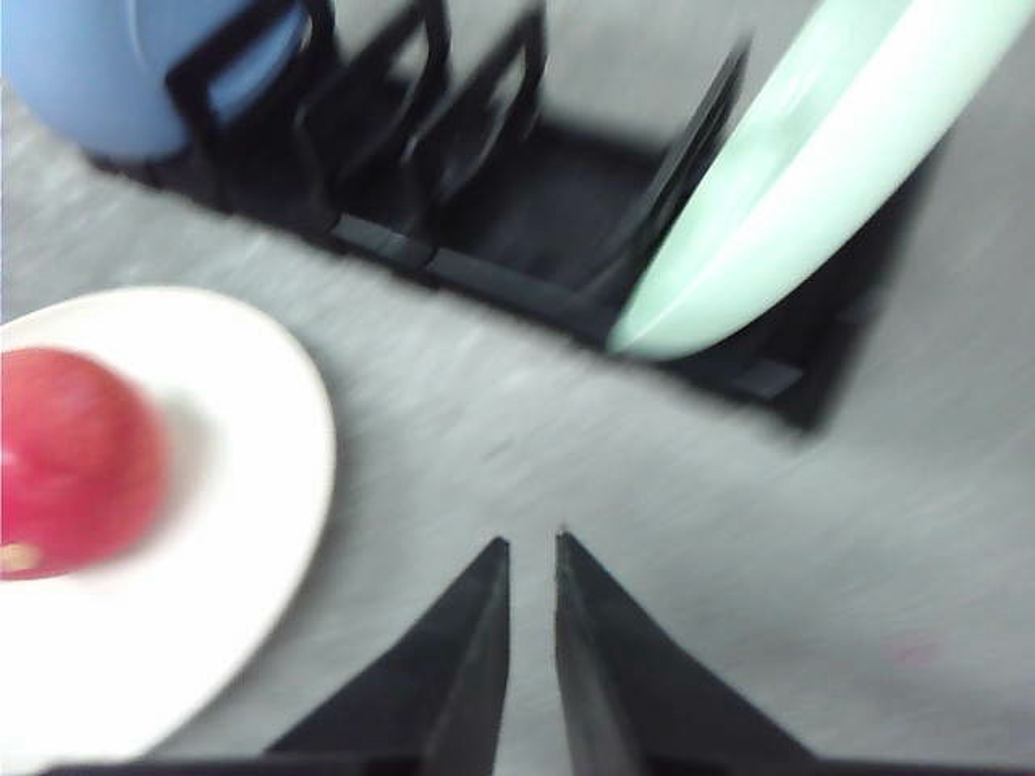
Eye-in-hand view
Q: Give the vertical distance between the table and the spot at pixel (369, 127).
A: Its height is 2.7 cm.
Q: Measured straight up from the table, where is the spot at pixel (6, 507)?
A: It's 7.0 cm up.
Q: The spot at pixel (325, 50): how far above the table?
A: Its height is 2.8 cm.
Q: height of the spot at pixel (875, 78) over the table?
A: Its height is 15.9 cm.
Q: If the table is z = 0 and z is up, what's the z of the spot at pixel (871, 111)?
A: Its height is 15.4 cm.
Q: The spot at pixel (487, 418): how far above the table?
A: It's 0.0 cm up.
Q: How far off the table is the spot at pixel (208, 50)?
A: It's 7.4 cm up.
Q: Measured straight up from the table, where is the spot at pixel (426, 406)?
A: Its height is 0.0 cm.
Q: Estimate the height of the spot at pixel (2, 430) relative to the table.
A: Its height is 8.0 cm.
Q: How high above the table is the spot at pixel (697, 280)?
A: Its height is 11.3 cm.
